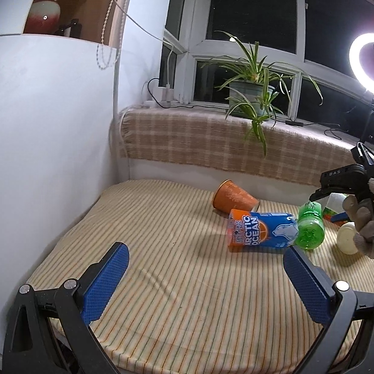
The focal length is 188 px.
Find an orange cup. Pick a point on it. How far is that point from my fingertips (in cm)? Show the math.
Where the fingertips would meet: at (203, 241), depth ~ 13.1 cm
Orange cup: at (234, 197), depth ~ 37.3 cm
Forward = object depth - fingertip depth = 37.3 - 13.1 = 24.2 cm
Right of the fingertips ~ 6.1 cm
Down from the fingertips ~ -2.5 cm
Straight-line distance = sqrt(forward**2 + right**2 + down**2) = sqrt(24.2**2 + 6.1**2 + (-2.5)**2) = 25.1 cm
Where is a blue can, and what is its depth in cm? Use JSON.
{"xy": [261, 234], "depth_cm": 29.2}
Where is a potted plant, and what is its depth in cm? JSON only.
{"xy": [252, 88], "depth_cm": 47.3}
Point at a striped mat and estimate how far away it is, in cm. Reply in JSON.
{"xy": [173, 289], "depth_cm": 23.4}
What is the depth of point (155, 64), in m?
0.59
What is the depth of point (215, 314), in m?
0.20
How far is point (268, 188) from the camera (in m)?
0.48
